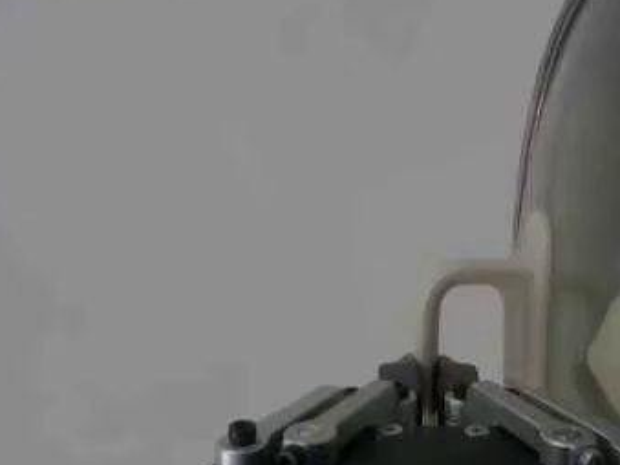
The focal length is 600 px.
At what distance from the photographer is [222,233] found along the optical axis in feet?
1.877

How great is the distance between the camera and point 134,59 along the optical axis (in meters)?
0.586

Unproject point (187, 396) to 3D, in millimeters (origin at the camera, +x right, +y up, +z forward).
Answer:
(-110, -150, 572)

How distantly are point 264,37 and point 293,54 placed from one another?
1.24 inches

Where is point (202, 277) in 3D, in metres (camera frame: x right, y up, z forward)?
(-0.097, -0.041, 0.573)

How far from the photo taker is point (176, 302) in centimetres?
57.5

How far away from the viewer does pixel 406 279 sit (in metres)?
0.558

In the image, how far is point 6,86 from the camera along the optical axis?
59.9 cm

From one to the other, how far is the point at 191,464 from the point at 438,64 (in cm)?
43.7

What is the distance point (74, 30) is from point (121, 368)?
318mm

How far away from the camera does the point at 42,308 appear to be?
592mm

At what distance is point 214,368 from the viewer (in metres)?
0.569

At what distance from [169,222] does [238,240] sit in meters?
0.066

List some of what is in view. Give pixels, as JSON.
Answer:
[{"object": "round glass lid", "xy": [571, 107]}]

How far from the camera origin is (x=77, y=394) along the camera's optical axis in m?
0.586
